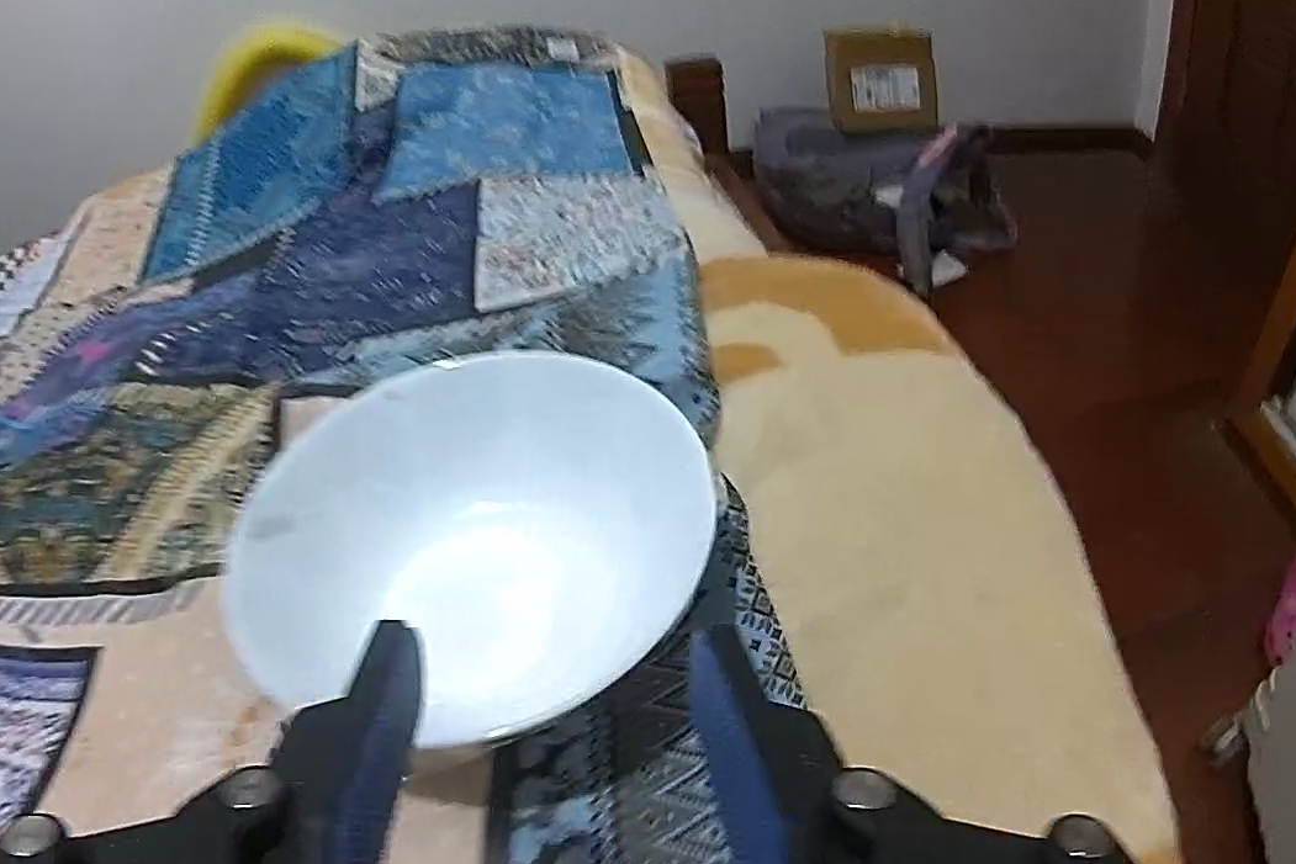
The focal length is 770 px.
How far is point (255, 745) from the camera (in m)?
0.218
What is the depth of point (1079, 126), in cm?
150.9
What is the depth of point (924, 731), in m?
0.168
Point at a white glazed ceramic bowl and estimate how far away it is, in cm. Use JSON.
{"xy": [472, 544], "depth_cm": 26.6}
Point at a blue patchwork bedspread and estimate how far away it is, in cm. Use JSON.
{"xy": [350, 234], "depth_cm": 48.6}
